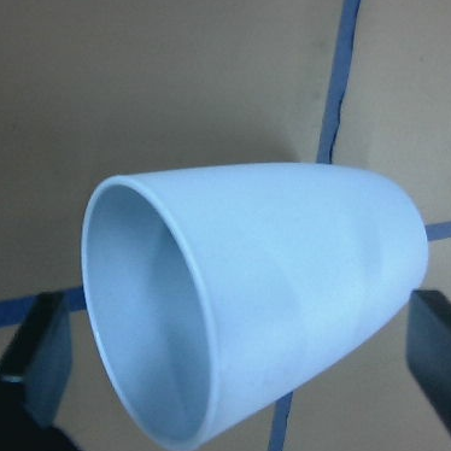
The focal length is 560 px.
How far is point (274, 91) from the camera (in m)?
0.22
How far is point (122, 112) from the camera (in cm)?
19.4
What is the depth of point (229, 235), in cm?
14.7
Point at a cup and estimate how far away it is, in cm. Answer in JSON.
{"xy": [233, 279], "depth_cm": 14.0}
